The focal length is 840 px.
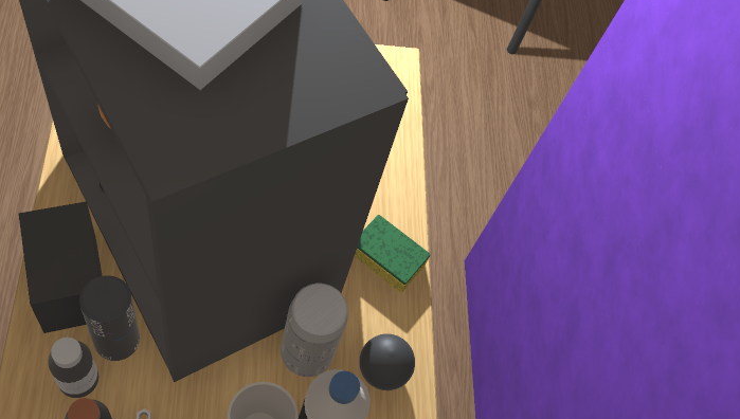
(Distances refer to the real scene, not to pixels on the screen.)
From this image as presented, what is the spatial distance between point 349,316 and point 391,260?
8.8 cm

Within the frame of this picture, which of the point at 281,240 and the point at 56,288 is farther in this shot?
the point at 56,288

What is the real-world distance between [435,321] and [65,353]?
1123 mm

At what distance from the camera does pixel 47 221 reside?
3.134 ft

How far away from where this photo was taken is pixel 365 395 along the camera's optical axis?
87.9cm

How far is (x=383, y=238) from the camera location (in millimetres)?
1086

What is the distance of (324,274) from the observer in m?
0.95

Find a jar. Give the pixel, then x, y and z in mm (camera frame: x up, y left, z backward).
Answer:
(313, 329), at (-127, 59, -891)

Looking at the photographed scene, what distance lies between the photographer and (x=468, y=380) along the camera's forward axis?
184.2cm

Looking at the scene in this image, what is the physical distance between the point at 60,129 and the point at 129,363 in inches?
11.88

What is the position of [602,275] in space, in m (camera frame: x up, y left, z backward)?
(-0.096, -0.337, -1.228)

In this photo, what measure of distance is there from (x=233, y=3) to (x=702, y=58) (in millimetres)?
599

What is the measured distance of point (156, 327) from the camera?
1.00 m

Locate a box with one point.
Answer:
(185, 1)

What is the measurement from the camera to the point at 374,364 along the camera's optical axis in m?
0.97

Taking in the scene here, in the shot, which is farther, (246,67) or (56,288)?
(56,288)

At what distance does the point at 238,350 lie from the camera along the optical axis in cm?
101.4

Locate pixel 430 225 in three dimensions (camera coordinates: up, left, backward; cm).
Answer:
(-3.9, -14.4, -201.3)

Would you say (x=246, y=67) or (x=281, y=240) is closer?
(x=246, y=67)

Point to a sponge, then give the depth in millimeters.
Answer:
(391,253), 1077 millimeters
